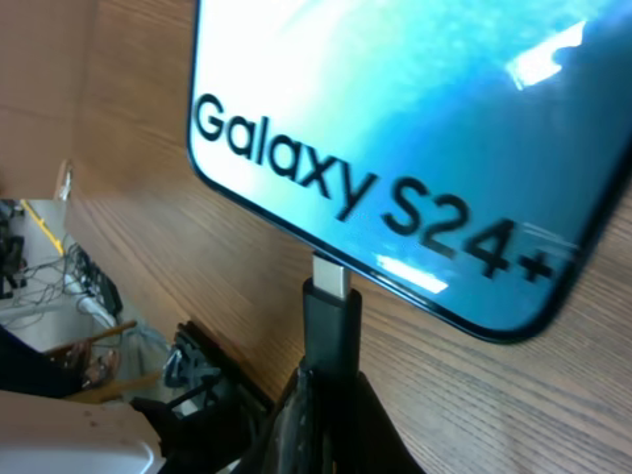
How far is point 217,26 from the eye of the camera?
7.1cm

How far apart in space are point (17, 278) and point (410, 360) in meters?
3.831

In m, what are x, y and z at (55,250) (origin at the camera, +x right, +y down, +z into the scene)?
(-1.801, 0.096, 3.060)

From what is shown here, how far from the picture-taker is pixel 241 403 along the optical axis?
1.555 ft

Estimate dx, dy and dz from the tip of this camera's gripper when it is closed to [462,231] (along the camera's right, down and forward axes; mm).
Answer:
(14, -35, -39)

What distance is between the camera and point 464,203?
0.055 m

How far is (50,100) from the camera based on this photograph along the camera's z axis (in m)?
0.697

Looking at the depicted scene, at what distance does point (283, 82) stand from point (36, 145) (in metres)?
0.797

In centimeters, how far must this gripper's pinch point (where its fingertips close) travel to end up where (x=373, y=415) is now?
2.5

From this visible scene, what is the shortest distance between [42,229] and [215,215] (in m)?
3.217

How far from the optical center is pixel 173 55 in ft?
1.843

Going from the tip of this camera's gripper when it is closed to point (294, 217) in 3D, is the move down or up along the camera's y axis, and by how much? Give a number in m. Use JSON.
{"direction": "up", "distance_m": 0.038}

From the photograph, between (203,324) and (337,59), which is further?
(203,324)

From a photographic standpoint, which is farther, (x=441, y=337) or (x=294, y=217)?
(x=441, y=337)

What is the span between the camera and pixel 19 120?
2.236 feet

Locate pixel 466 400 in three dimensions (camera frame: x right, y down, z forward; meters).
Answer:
(0.121, 0.132, 0.336)

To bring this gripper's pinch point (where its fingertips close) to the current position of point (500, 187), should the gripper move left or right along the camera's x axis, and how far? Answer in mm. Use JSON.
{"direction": "right", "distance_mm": 18}

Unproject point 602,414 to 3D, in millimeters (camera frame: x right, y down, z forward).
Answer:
(194, 120, 276)

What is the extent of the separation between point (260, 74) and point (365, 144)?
0.071 feet

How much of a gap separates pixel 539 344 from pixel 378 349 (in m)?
0.138

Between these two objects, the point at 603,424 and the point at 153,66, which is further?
the point at 153,66

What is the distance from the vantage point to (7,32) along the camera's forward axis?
2.028ft

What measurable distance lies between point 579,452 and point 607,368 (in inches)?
2.55

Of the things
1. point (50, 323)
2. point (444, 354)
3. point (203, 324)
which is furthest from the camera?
point (50, 323)

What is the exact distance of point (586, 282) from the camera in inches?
10.94

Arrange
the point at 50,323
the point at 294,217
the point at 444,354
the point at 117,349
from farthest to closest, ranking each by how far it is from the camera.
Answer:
1. the point at 50,323
2. the point at 117,349
3. the point at 444,354
4. the point at 294,217

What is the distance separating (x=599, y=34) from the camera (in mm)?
43
